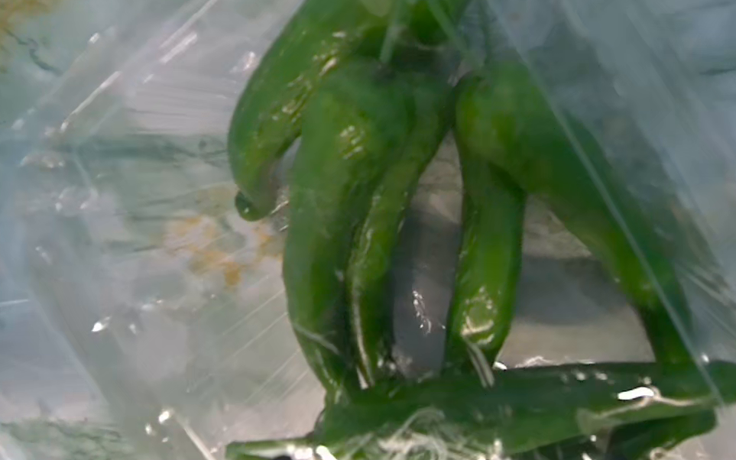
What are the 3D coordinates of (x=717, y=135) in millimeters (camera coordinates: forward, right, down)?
(127, 95, -24)

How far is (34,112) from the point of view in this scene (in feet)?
0.637

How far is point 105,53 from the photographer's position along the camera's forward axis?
18.0 centimetres

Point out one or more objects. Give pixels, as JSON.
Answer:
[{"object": "clear container", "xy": [118, 124]}]

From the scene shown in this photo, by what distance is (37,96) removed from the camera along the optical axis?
19.3 cm

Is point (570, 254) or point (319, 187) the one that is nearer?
point (319, 187)

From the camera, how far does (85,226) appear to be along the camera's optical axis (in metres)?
0.198

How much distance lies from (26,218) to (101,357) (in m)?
0.055

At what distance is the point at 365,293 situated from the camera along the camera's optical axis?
0.135 metres

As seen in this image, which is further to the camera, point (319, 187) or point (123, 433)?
point (123, 433)

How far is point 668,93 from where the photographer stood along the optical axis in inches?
5.06

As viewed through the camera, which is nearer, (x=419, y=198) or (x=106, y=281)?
(x=419, y=198)

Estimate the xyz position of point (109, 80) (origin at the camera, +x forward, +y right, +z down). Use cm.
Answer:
(18.2, -8.5, -4.8)

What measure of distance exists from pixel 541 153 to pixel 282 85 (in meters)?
0.066

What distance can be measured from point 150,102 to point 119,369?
0.094 meters

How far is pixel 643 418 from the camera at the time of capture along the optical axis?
4.49 inches

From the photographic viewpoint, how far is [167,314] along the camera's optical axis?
19.5 centimetres

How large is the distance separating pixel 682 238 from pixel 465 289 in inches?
2.55
